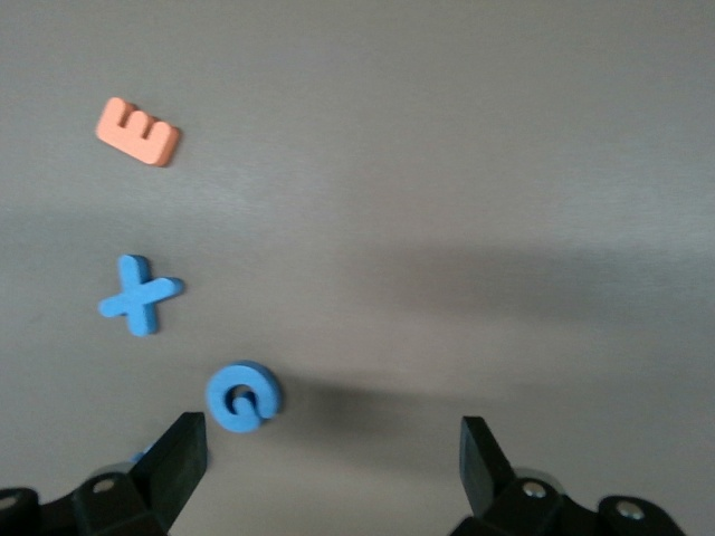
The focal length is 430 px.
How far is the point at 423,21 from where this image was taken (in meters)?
0.187

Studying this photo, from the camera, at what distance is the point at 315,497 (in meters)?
0.210

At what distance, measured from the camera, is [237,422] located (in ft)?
0.659

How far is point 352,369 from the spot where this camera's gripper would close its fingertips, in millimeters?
43

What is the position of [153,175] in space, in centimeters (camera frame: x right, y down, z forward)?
(-9.7, -4.5, 20.1)

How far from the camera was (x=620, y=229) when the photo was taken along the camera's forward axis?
18.9 centimetres

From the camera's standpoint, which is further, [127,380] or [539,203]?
[127,380]

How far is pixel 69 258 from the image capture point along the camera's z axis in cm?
20.7

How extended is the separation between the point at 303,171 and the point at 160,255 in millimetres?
79

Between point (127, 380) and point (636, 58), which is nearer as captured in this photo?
point (636, 58)

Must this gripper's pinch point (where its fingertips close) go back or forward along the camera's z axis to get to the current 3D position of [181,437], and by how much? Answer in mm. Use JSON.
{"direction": "back", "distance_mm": 34}

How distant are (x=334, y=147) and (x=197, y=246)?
0.079m

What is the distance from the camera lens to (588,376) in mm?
196

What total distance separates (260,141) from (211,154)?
24 millimetres

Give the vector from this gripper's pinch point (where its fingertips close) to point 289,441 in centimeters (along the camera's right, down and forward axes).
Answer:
(-2.4, 1.9, 4.4)

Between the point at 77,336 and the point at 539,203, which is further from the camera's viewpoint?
the point at 77,336

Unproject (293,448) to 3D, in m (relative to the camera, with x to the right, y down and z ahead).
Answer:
(-0.033, 0.085, 0.209)

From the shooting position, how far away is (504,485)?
0.369ft

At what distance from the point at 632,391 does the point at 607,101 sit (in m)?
0.130

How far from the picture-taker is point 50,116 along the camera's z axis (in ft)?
0.661

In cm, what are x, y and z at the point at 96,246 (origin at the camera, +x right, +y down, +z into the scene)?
(-12.7, -1.3, 20.6)

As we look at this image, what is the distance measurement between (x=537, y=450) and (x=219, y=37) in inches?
9.41

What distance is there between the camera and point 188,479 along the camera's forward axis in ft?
0.444

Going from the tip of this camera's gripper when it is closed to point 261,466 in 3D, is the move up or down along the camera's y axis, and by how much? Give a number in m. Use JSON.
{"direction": "down", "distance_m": 0.032}

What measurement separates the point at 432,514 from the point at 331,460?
0.055 m
